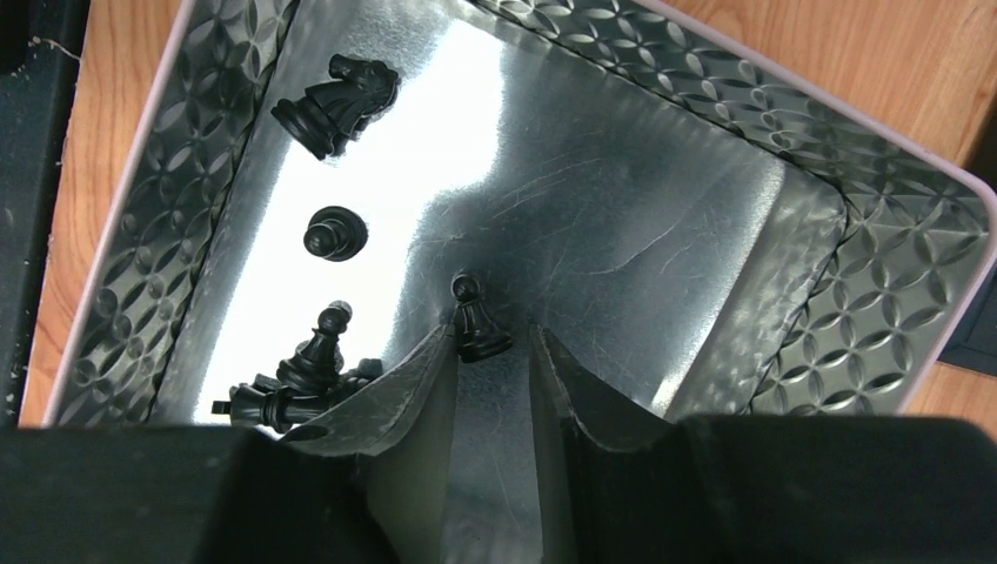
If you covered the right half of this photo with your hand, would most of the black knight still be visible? yes
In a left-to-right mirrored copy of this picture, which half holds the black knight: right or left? right
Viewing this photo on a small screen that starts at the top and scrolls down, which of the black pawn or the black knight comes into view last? the black pawn
